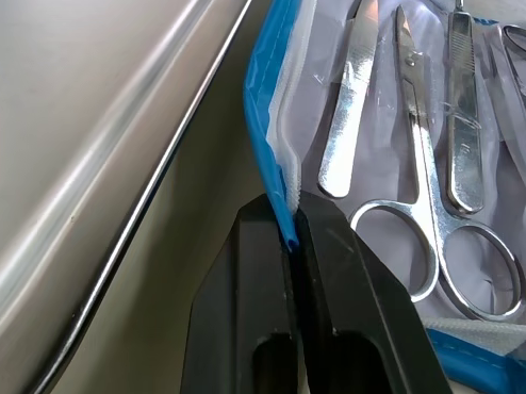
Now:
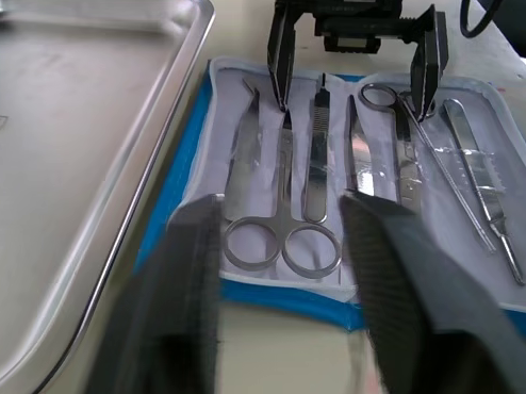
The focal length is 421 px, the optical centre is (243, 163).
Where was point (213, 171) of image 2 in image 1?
[302, 98]
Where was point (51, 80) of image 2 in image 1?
out of view
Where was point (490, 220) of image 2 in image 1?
out of view
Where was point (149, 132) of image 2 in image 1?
[213, 19]
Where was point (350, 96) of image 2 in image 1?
[490, 39]
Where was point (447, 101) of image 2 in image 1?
out of view
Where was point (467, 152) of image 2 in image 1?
out of view
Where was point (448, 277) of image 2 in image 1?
on the gripper
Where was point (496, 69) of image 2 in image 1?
out of view
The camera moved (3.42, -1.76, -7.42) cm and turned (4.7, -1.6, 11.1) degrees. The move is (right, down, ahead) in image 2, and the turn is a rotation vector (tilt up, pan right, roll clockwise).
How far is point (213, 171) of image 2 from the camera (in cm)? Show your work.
Same point in image 1: (302, 98)
Lens distortion: small
With the camera's turn undone = (302, 98) rotated by (-4.7, 1.6, -11.1) degrees = (303, 121)
Parallax in x = 303 − 213 = 90 px
Pixels from centre = 303 − 243 = 60 px
Depth = (focal length × move right − pixels from centre × move ahead) / parallax = (421 × 3.42 − 60 × (-7.42)) / 90 = (1439.82 − (-445.2)) / 90 = 1885.02 / 90 = 20.9 cm
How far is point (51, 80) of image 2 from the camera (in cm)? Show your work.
Same point in image 1: out of view, so can't triangulate
Depth by eye ≈ 28.1 cm
